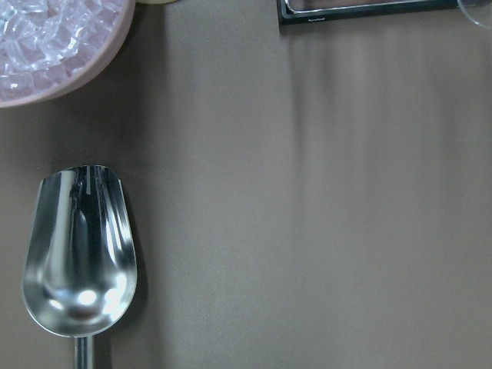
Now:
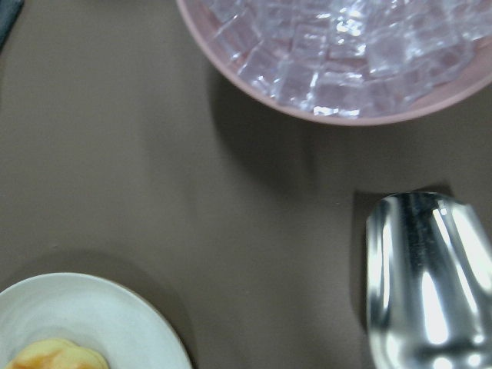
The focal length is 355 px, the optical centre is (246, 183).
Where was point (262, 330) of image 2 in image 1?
out of view
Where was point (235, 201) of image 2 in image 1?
out of view
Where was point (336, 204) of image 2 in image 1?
[38, 168]
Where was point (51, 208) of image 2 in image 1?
out of view
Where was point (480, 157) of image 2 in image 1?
[155, 144]
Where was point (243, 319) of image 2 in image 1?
out of view
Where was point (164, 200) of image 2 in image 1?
out of view
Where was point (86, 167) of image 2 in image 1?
out of view
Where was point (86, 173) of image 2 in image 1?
out of view
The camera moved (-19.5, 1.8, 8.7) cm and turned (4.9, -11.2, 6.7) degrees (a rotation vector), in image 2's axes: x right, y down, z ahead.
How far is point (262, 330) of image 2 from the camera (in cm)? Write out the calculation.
Same point in image 1: out of view, so can't triangulate
Depth by eye: about 28.5 cm
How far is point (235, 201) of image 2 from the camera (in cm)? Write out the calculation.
Same point in image 1: out of view, so can't triangulate
Depth by eye: about 28.7 cm
